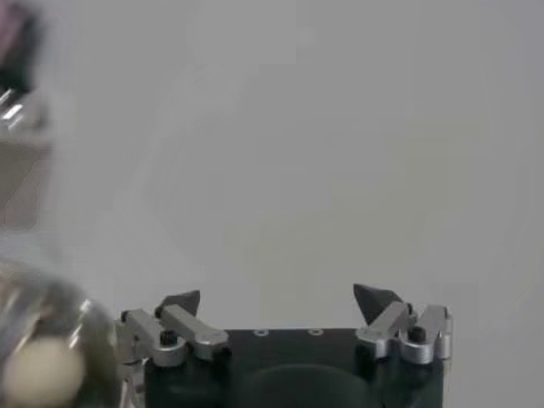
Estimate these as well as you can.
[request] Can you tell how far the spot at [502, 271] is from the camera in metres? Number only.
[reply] 0.384
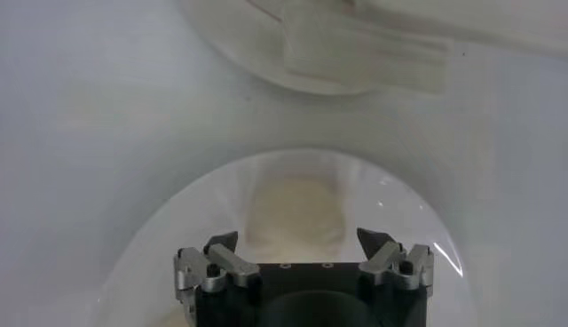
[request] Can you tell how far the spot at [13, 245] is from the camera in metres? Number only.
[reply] 0.216
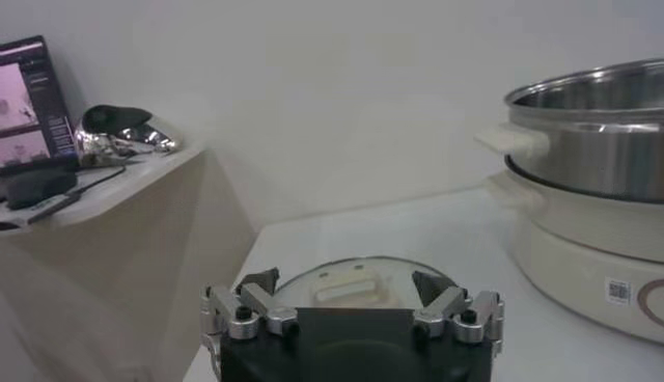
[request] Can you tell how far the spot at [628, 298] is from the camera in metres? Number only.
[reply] 0.306
